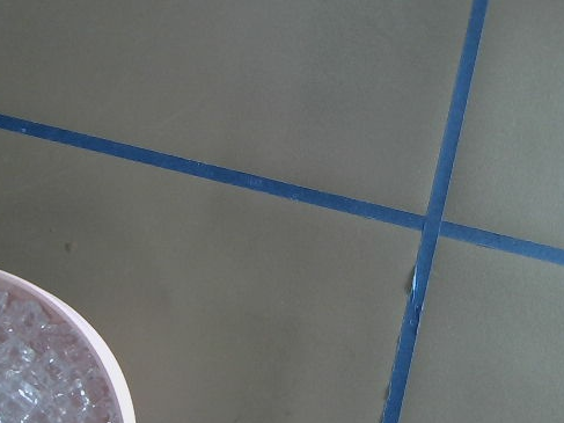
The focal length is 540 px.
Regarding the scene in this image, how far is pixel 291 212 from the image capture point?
14.18 inches

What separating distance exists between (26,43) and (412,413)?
0.368 m

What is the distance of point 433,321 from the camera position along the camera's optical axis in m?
0.349

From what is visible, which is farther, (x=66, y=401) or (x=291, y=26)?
(x=291, y=26)

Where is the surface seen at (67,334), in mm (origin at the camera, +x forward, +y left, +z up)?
(312, 126, -72)

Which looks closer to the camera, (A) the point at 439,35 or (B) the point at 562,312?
(B) the point at 562,312

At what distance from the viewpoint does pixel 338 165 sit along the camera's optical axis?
36.4 centimetres

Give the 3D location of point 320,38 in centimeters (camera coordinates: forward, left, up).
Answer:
(37.7, -2.7, 12.2)

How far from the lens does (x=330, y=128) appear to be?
0.368m

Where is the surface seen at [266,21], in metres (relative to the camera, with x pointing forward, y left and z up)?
(0.380, 0.011, 0.136)

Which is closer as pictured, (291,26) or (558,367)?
(558,367)

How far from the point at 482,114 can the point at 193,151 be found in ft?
0.650

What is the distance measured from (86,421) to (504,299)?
26.6 centimetres

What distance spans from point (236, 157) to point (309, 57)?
3.44 inches

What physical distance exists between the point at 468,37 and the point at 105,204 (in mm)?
276

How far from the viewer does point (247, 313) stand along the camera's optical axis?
1.153 feet

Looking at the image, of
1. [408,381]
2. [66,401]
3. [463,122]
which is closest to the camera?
[66,401]

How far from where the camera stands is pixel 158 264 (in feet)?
1.171

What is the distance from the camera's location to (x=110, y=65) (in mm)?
377

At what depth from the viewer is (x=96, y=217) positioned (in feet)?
1.188

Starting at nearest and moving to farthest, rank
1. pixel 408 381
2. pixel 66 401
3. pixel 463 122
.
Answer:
pixel 66 401, pixel 408 381, pixel 463 122

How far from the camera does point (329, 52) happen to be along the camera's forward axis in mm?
375

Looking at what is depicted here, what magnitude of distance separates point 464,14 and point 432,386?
0.253m
